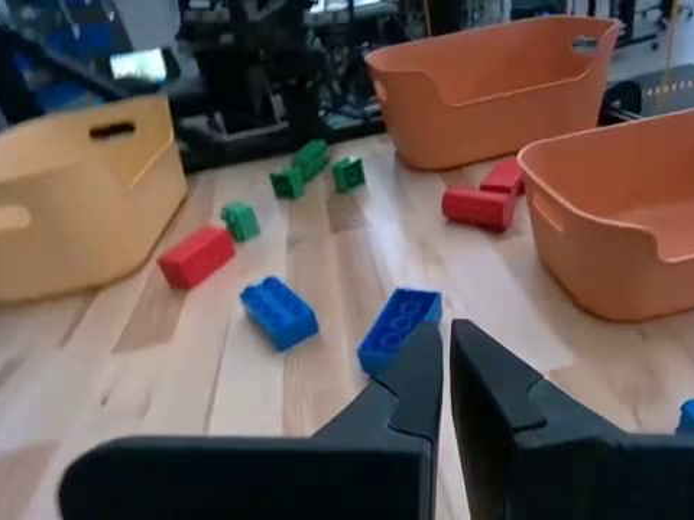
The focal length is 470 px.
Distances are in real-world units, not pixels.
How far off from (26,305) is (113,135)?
0.881ft

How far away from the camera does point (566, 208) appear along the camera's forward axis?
25.7 cm

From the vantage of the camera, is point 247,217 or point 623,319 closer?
point 623,319

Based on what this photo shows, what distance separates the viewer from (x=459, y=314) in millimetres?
321

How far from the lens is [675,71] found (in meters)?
3.547

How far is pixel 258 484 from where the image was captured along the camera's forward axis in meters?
0.035

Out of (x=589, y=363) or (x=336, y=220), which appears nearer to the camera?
(x=589, y=363)

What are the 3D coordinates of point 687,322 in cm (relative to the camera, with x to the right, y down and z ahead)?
(20.8, 3.9, 26.5)

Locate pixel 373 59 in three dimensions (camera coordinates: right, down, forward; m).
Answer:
(0.036, -0.262, 0.612)

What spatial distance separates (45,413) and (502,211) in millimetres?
368

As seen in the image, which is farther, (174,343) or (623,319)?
(174,343)

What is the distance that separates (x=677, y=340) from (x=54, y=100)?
0.763 m

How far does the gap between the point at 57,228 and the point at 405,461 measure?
0.446 metres

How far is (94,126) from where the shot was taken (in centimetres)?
62.5

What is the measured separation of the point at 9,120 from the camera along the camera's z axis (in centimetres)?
65.9

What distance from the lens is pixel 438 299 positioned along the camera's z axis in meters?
0.308

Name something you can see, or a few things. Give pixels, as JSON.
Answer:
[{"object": "blue block", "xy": [401, 328]}]

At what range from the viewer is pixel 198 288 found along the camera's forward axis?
427mm
